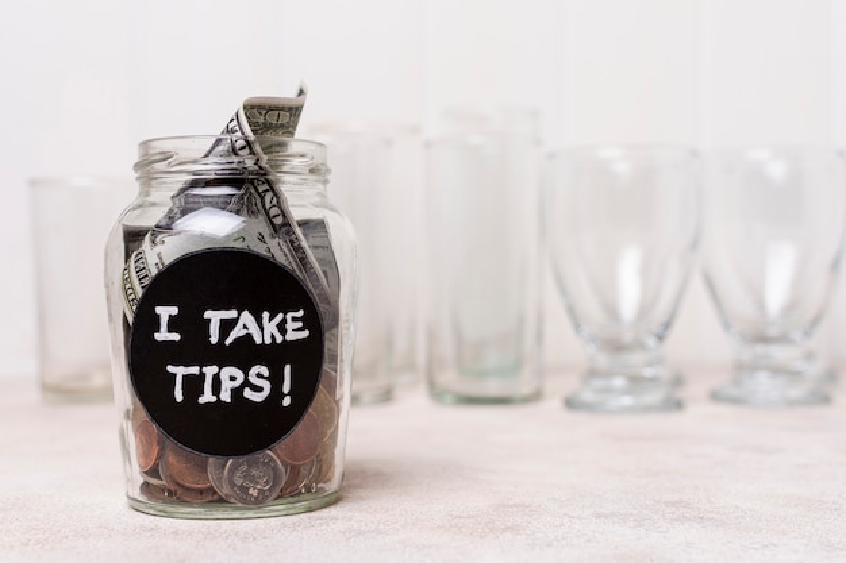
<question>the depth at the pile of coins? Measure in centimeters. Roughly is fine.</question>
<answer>About 66 centimetres.</answer>
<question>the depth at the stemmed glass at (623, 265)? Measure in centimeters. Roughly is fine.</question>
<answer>About 92 centimetres.</answer>
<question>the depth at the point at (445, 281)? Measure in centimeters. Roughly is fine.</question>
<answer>About 98 centimetres.</answer>
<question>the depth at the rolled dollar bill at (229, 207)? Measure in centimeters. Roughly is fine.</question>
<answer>About 66 centimetres.</answer>
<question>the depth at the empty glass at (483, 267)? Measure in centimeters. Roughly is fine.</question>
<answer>About 97 centimetres.</answer>
